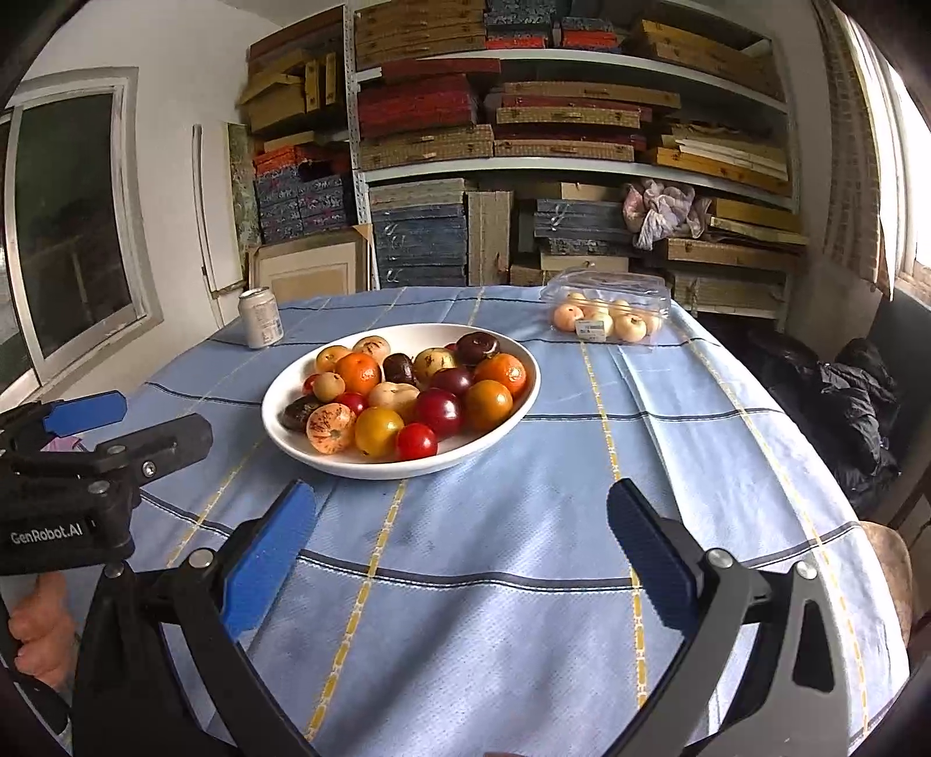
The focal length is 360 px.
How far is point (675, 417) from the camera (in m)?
0.291
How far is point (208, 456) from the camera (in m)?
0.284
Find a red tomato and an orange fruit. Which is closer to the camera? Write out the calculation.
Red tomato: pixel (415, 442), depth ≈ 23.8 cm
Orange fruit: pixel (502, 369), depth ≈ 30.2 cm
Compare the depths: 23.8 < 30.2
Answer: red tomato
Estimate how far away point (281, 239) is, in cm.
149.4
